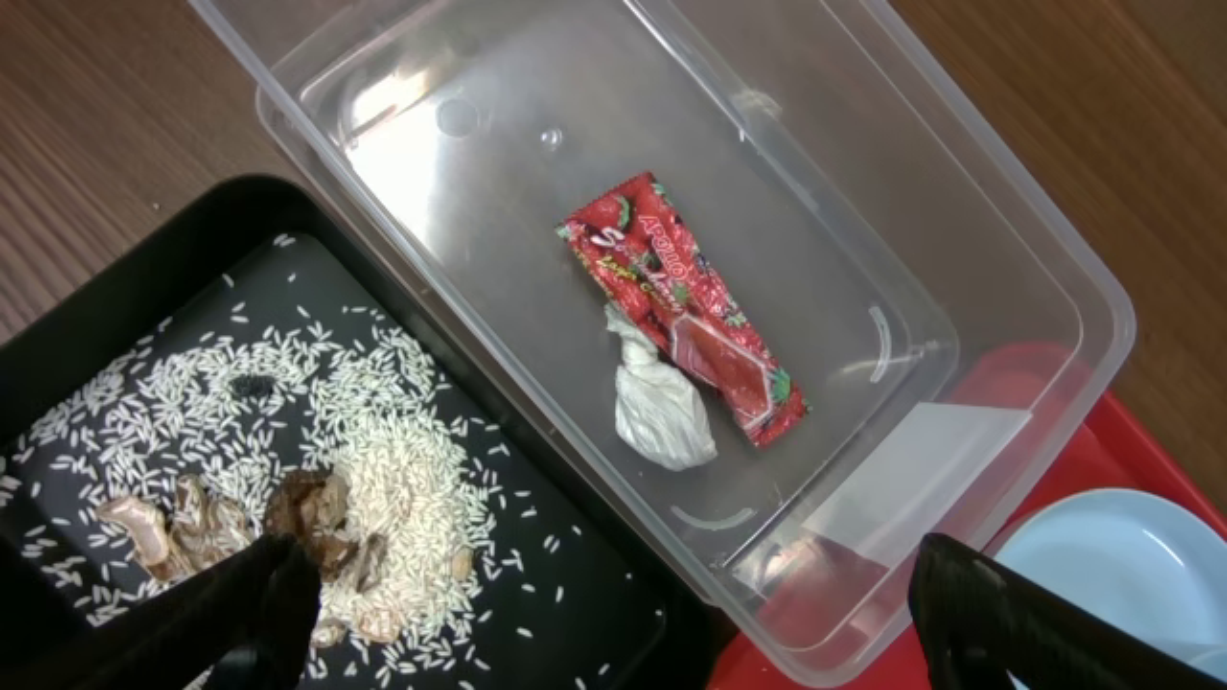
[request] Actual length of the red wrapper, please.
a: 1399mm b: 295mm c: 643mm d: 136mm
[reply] d
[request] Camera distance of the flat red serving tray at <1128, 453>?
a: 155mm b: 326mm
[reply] b
